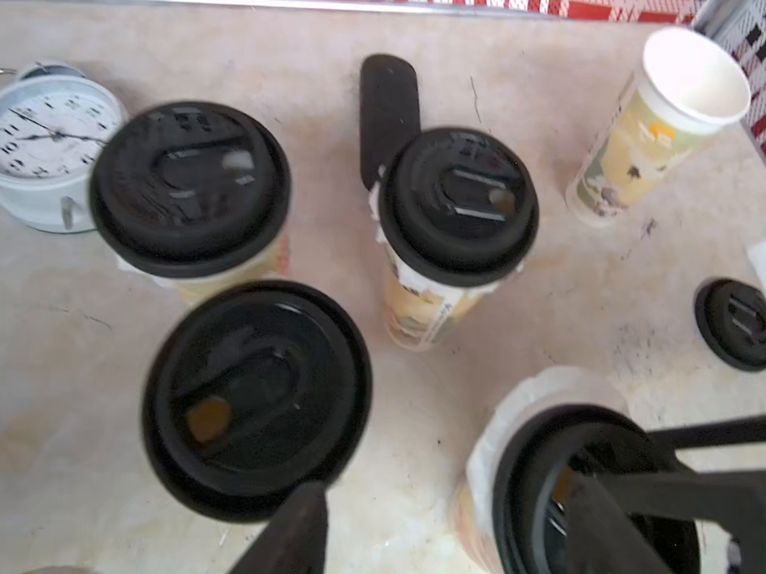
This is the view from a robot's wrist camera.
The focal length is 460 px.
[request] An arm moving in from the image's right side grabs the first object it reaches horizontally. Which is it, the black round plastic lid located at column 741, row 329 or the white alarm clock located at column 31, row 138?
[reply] The black round plastic lid.
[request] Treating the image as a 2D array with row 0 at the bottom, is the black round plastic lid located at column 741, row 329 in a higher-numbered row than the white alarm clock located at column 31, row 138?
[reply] No.
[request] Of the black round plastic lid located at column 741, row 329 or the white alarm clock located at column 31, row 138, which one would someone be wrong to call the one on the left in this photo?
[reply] The black round plastic lid.
